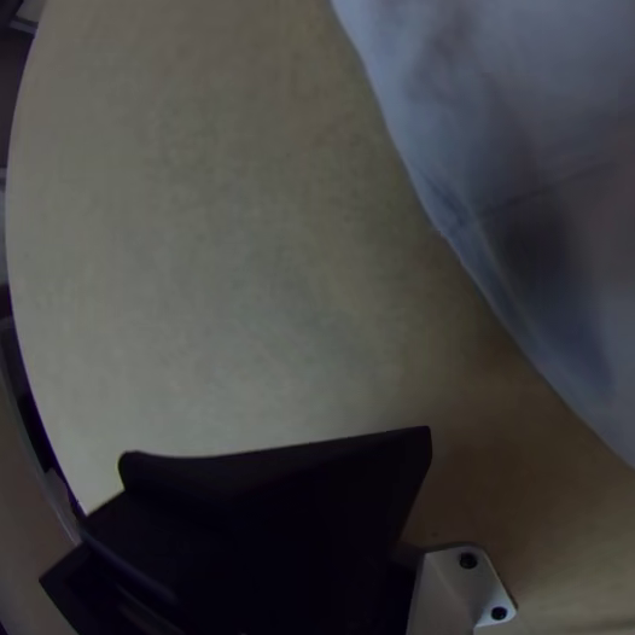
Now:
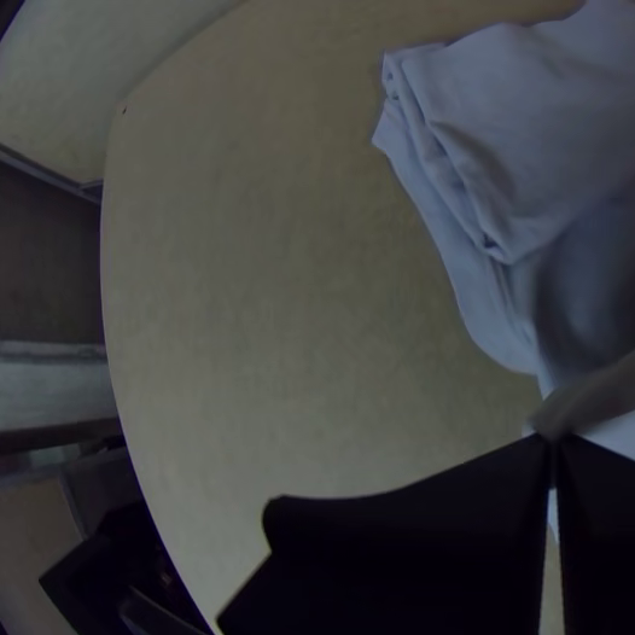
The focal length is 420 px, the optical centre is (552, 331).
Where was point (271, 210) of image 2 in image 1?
out of view
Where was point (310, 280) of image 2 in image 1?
out of view
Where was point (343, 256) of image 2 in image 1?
out of view
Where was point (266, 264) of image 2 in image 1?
out of view
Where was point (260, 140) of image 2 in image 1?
out of view
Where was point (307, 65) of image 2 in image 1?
out of view
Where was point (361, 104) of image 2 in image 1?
out of view
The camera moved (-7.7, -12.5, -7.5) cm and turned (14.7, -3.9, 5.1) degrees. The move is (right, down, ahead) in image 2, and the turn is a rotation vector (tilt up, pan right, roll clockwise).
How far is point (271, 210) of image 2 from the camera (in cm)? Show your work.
Match in image 1: out of view, so can't triangulate
Depth by eye ~ 20.9 cm
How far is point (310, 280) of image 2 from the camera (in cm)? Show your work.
Match in image 1: out of view, so can't triangulate
Depth by eye ~ 20.8 cm
